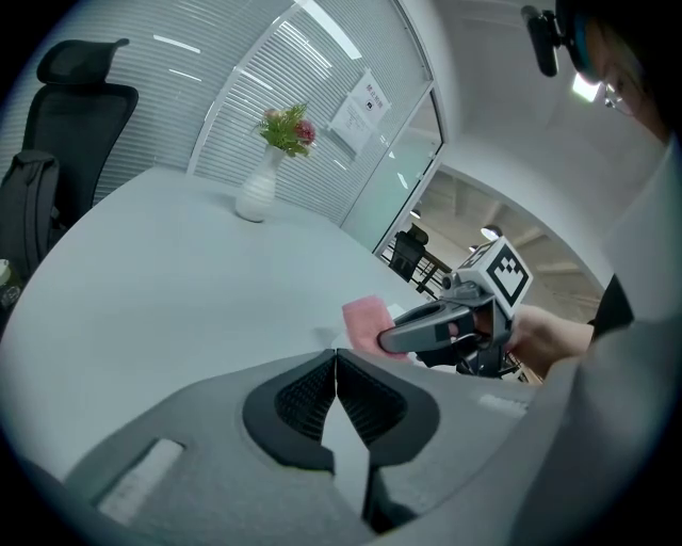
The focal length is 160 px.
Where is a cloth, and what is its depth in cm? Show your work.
Position in the image: (369, 322)
Edge pixels: (350, 343), (394, 325)
Size in pixels = √((394 − 350)² + (343 − 325)²) = 48 px
Actual size ≈ 5.5 cm
Depth = focal length × actual size ÷ size in pixels = 160 × 5.5 ÷ 48 = 18.3 cm
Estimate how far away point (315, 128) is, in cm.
72.9
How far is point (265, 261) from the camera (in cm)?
28.3
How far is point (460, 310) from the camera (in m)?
0.146
